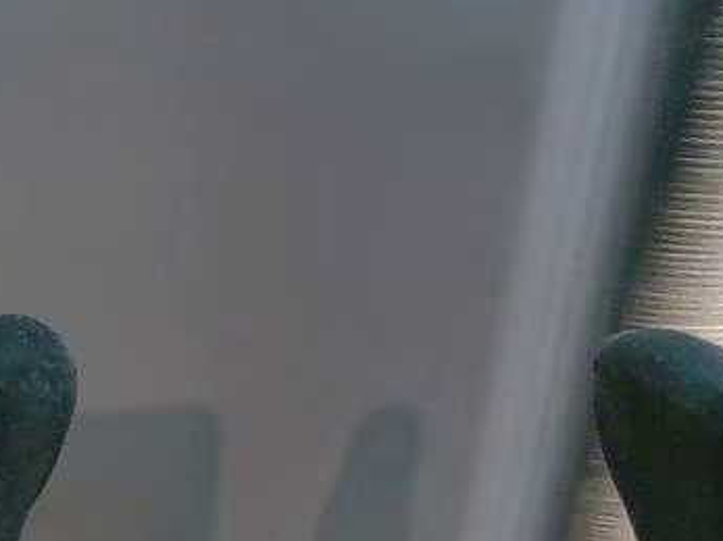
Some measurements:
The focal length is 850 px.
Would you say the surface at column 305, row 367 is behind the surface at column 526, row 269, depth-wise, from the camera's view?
yes
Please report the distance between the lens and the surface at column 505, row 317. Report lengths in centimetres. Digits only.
17.2
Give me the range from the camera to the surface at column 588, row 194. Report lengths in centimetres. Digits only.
15.9
